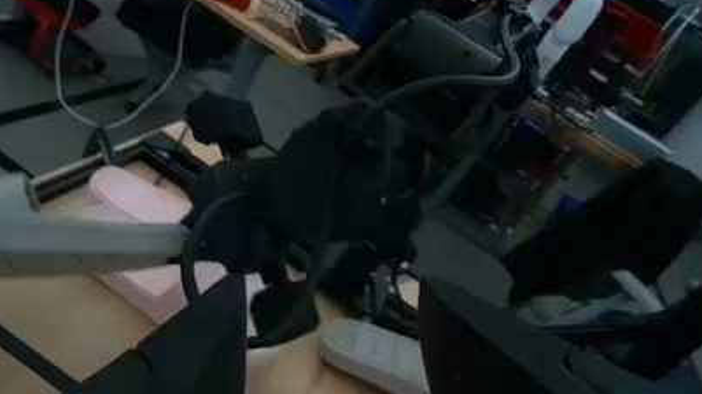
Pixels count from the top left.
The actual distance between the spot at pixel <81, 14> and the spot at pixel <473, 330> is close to 303 centimeters.
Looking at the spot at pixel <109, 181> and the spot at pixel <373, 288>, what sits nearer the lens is the spot at pixel <109, 181>.
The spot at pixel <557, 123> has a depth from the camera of 254 centimeters.
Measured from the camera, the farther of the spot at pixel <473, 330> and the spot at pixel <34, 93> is the spot at pixel <34, 93>.
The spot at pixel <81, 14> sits 264 centimeters from the camera.
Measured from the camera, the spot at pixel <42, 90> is 249 centimeters away.
